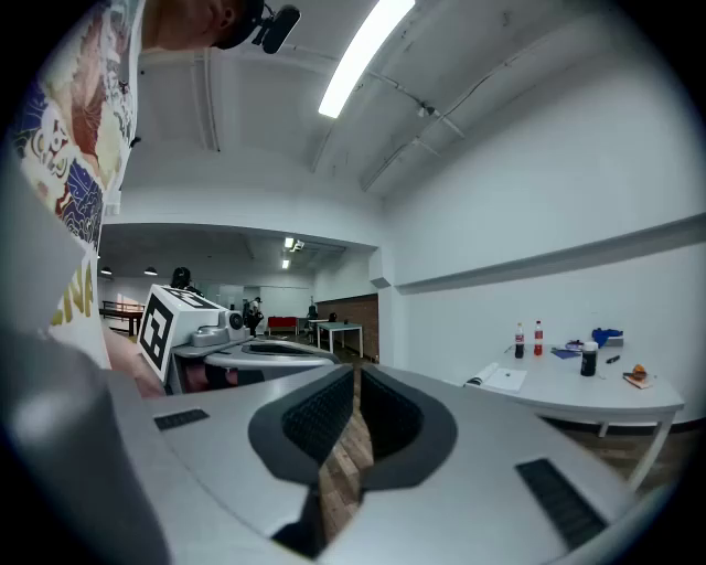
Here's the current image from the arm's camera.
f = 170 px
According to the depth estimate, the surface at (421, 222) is 2.08 metres from the camera.
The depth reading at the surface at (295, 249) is 4.39 metres.
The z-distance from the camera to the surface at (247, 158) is 1.88 metres.
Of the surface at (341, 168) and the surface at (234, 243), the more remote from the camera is the surface at (234, 243).
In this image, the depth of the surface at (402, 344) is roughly 2.49 metres.
